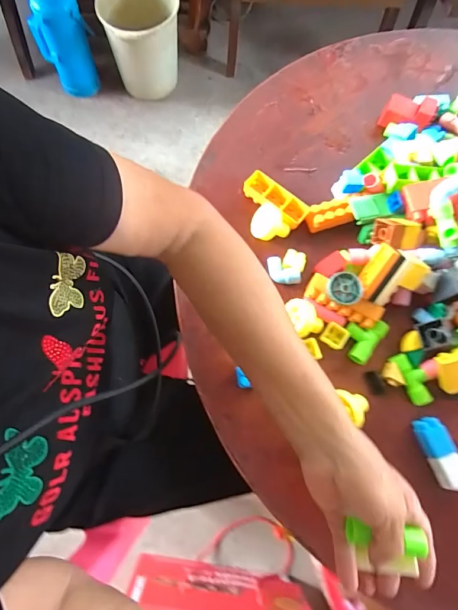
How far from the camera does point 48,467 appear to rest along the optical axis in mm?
281

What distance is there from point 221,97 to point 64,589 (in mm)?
1342

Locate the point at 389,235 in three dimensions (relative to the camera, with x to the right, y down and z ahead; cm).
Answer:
(19.5, -8.7, 46.4)

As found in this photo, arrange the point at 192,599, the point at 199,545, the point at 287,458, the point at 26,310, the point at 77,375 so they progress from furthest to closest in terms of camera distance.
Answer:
1. the point at 199,545
2. the point at 192,599
3. the point at 287,458
4. the point at 77,375
5. the point at 26,310

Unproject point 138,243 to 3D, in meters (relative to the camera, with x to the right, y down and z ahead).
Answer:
(-0.071, -0.049, 0.283)

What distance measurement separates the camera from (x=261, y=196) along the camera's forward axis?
48.8 cm

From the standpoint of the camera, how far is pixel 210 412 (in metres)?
0.441

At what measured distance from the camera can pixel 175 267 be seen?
0.316m

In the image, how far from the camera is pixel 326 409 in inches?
11.45

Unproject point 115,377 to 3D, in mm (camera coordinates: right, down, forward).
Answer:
(-138, 85, 445)

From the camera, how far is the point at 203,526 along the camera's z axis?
0.912 metres

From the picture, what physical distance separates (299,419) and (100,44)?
4.909ft

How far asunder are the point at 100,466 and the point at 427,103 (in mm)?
640

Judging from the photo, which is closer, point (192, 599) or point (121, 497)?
point (121, 497)

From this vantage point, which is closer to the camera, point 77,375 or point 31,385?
point 31,385

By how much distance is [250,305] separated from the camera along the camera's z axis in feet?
0.978

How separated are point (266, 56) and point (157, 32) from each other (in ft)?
1.323

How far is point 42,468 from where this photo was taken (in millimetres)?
276

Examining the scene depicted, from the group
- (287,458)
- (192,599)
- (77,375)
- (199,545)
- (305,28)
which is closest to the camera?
(77,375)

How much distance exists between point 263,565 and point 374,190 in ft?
2.856

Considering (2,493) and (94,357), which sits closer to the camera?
(2,493)

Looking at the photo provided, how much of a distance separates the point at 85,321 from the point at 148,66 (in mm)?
1243

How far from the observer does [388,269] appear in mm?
432
